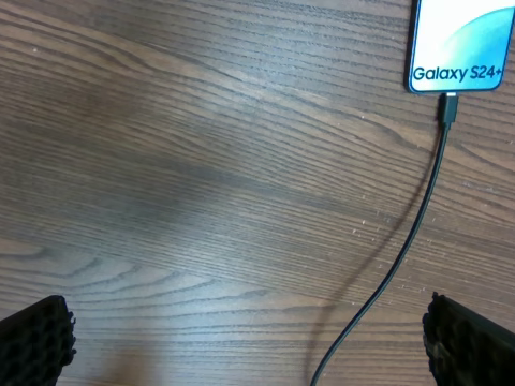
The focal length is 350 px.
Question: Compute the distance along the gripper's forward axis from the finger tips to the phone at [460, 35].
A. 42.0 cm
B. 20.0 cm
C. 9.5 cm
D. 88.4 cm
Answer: B.

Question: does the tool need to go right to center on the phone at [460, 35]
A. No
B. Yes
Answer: B.

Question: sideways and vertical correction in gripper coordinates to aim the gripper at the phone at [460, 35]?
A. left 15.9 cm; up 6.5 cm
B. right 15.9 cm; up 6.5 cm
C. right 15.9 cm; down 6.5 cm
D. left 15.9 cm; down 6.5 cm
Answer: B.

